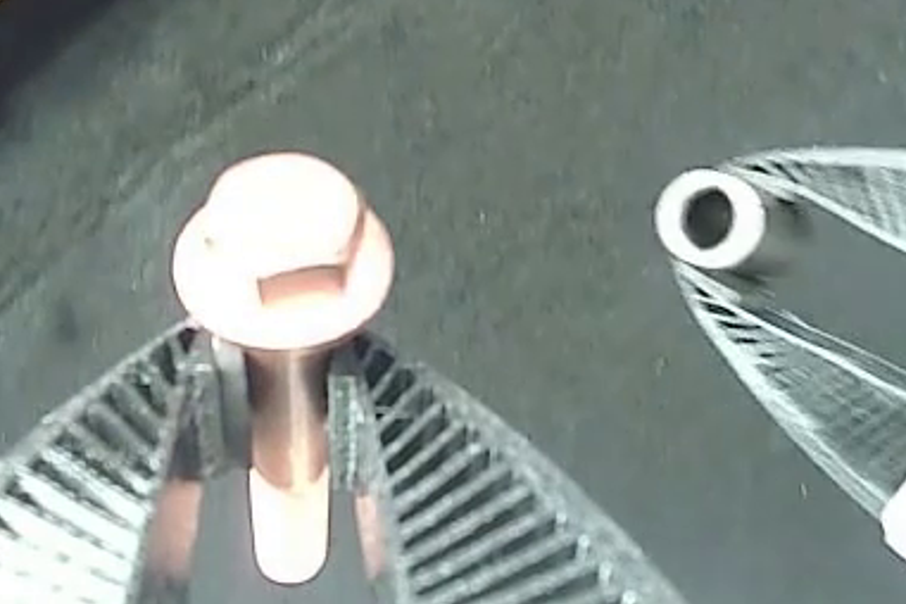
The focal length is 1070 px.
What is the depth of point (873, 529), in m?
0.282
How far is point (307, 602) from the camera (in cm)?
29.5
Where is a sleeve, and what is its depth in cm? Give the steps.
Location: (683, 203)
Endpoints: (692, 262), (729, 177)
Span in pixels = sqrt((729 - 692)^2 + (262 - 177)^2) = 93 px
True span: about 1.7 cm
Distance = focal length * true span / span in pixels = 1070 * 1.7 / 93 = 19.6 cm
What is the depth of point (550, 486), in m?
0.101
